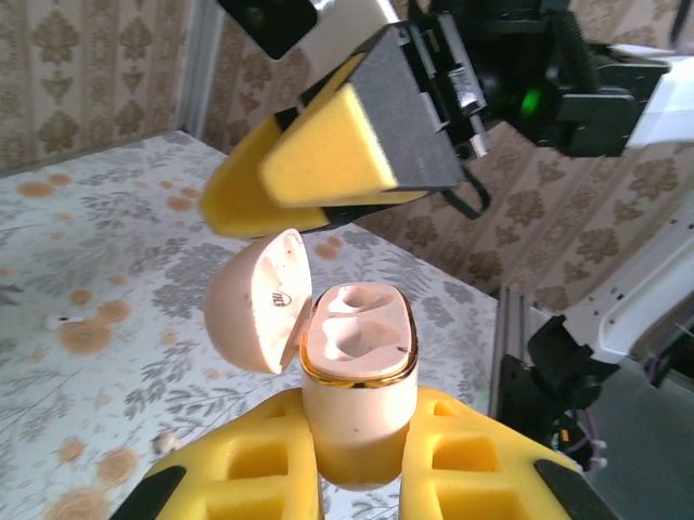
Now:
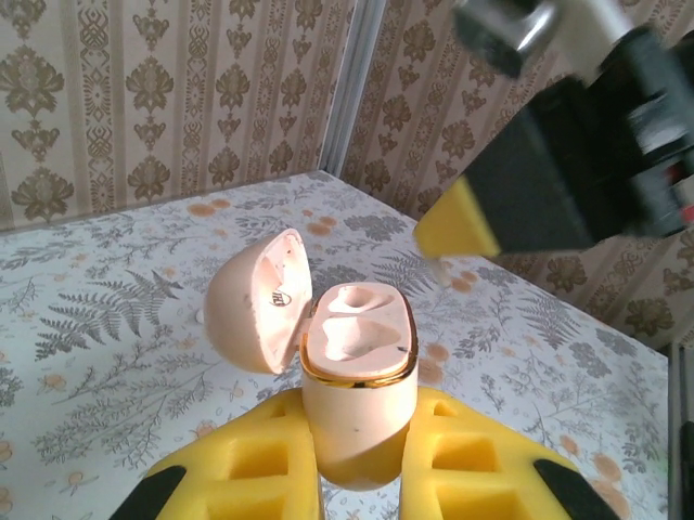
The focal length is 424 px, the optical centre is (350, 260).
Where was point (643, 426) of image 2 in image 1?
[474, 364]
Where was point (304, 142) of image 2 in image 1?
[155, 100]
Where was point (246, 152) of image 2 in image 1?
[85, 114]
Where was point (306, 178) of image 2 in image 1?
[162, 141]
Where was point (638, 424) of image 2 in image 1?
[470, 363]
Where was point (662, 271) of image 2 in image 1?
[494, 228]
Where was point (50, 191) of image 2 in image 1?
out of view
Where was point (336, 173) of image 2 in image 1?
[197, 133]
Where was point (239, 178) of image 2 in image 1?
[80, 144]
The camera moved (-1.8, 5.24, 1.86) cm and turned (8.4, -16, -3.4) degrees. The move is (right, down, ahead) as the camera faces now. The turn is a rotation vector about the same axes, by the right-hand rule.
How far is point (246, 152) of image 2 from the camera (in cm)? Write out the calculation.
Same point in image 1: (85, 114)
Lens distortion: small
With the camera's turn undone = (85, 114) rotated by (-8.4, 16, 3.4) degrees = (241, 183)
Disparity in y = 183 - 152 = 31 px
Pixels from centre = 183 - 260 = -77 px
Depth = (focal length * move down - pixels from centre * move ahead) / disparity = (424 * 5.24 - (-77) * 1.86) / 31 = (2221.76 - (-143.22)) / 31 = 2364.98 / 31 = 76.3 cm
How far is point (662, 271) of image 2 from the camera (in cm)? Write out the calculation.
Same point in image 1: (494, 228)
Lens distortion: small
With the camera's turn undone = (494, 228) rotated by (-8.4, 16, 3.4) degrees = (645, 304)
Disparity in y = 304 - 271 = 33 px
Pixels from centre = 304 - 260 = 44 px
Depth = (focal length * move down - pixels from centre * move ahead) / disparity = (424 * 5.24 - 44 * 1.86) / 33 = (2221.76 - 81.84) / 33 = 2139.92 / 33 = 64.8 cm
